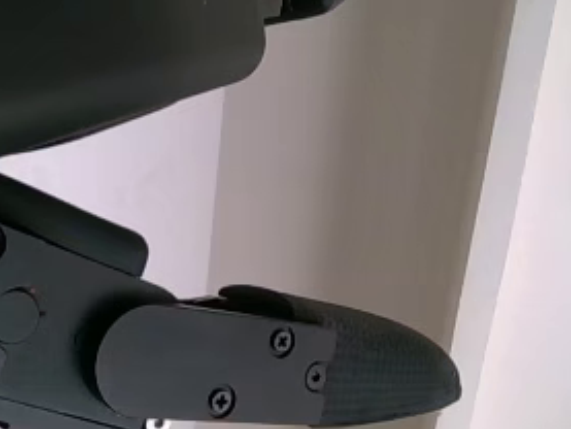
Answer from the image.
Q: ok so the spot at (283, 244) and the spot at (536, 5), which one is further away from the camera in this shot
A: That would be the spot at (283, 244).
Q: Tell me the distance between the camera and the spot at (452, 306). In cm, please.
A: The camera is 66.5 cm from the spot at (452, 306).
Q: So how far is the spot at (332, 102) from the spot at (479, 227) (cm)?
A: They're about 15.0 cm apart.
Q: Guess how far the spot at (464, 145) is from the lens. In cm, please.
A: I'd say 66.6 cm.
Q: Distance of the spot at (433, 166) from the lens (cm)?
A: 67.2 cm.
